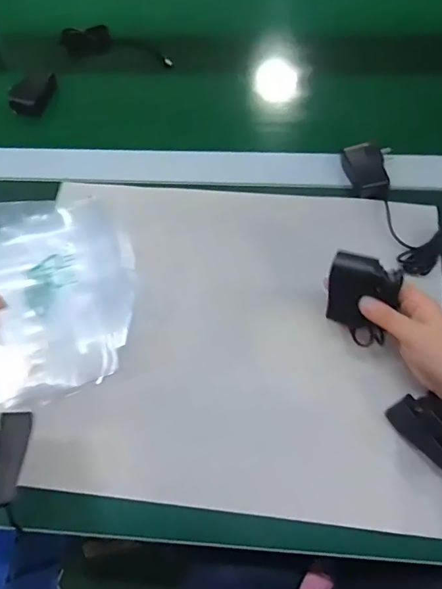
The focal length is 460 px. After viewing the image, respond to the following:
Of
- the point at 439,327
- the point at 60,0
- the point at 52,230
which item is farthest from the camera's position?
the point at 60,0

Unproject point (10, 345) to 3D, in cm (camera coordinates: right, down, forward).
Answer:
(-23.3, 5.5, 51.8)

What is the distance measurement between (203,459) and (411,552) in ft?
0.673

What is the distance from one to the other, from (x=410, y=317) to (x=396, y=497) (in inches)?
6.69

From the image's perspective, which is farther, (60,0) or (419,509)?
(60,0)

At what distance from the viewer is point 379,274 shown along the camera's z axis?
42.2cm

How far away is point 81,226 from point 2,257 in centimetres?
9.8

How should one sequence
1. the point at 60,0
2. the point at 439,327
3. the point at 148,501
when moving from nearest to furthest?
the point at 439,327
the point at 148,501
the point at 60,0

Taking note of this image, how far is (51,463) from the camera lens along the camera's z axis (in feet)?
1.553

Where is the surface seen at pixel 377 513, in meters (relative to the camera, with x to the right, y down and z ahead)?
(0.144, 0.201, 0.437)

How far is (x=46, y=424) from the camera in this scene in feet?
1.594

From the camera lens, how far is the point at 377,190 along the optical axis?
54.4 centimetres

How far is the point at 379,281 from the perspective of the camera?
0.412m

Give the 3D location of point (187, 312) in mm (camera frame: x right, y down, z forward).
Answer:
(-37, 18, 504)

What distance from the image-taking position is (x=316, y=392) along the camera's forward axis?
0.475m

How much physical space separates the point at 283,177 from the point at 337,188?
0.112 metres

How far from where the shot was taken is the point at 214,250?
53.5cm

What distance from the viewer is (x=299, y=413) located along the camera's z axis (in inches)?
18.19

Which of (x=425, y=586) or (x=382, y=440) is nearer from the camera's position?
(x=382, y=440)

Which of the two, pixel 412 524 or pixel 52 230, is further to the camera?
pixel 52 230

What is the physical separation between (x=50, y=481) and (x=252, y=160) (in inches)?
19.52

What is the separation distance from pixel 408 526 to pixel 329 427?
0.353ft

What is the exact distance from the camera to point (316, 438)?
1.490ft
